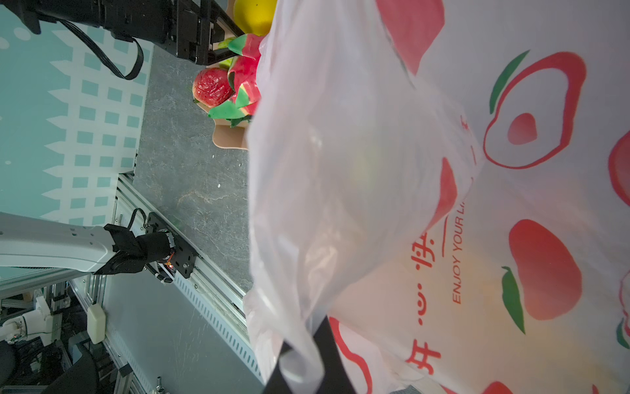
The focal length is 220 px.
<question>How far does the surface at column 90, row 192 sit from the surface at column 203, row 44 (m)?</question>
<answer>0.66 m</answer>
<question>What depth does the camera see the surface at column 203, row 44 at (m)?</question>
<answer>0.26 m</answer>
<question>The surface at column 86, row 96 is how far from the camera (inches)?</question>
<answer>22 in</answer>
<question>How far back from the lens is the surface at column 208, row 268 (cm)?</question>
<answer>49 cm</answer>
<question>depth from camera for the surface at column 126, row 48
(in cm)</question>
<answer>58 cm</answer>
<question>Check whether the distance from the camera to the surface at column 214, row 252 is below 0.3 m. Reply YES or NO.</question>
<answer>NO</answer>
